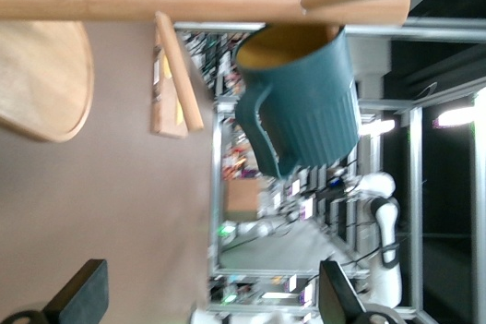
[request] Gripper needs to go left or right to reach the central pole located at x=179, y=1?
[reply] left
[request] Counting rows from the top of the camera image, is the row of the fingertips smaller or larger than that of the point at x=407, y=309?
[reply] smaller
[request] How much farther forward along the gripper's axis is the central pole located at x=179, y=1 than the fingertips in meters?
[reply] 0.067
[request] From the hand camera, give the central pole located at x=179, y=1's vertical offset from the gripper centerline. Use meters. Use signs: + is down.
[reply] -0.137
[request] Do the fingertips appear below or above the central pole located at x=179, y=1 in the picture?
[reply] below
